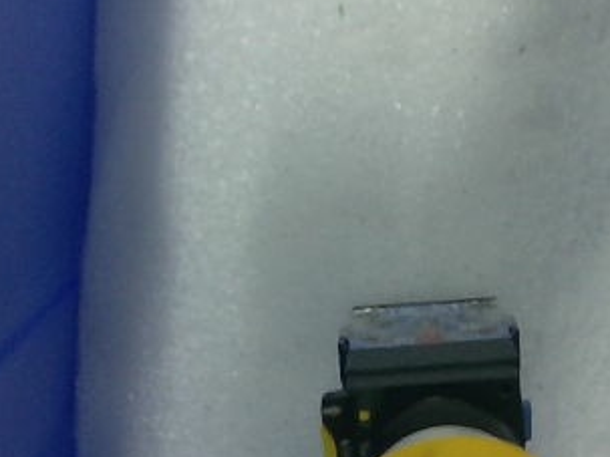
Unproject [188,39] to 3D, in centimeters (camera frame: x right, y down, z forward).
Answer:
(-2.4, -3.9, 19.6)

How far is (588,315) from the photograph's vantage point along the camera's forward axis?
0.677 ft

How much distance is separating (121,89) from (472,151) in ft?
0.246

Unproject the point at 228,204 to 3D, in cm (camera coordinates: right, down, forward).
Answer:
(-1.6, -0.5, 20.4)

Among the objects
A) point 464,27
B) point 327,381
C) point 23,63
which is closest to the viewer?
point 23,63

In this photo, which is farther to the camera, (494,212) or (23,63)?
(494,212)

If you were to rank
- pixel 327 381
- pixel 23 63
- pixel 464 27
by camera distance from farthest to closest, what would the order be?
pixel 327 381 → pixel 464 27 → pixel 23 63

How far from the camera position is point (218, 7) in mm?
194

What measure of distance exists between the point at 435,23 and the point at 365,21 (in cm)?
1.5

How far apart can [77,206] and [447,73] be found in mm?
83

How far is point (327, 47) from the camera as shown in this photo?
0.195 metres

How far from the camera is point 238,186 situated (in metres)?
0.203

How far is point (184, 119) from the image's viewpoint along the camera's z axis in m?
0.200

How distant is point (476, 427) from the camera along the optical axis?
15.0 cm

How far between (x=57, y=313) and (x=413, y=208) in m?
0.077

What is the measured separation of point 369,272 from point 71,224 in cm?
6.4

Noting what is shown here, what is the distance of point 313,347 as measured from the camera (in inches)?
8.30

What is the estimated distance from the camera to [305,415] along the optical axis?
215mm

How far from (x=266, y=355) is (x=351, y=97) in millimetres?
61

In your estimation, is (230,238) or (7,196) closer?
(7,196)

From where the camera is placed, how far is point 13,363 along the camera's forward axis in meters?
0.179

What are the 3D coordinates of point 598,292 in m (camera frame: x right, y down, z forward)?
(0.066, 0.015, 0.205)

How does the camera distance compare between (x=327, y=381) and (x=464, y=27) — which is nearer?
(x=464, y=27)
